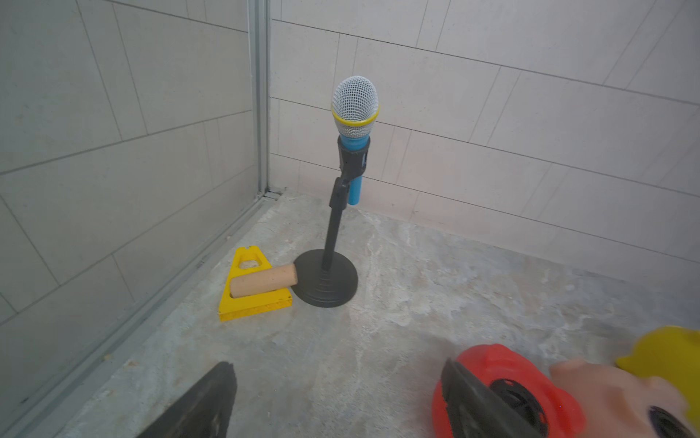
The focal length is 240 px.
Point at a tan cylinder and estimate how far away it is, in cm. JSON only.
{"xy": [261, 282], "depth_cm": 32.8}
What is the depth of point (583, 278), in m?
0.510
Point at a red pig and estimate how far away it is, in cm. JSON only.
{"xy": [496, 359], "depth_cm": 22.3}
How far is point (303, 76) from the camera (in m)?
0.521
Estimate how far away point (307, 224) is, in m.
0.505
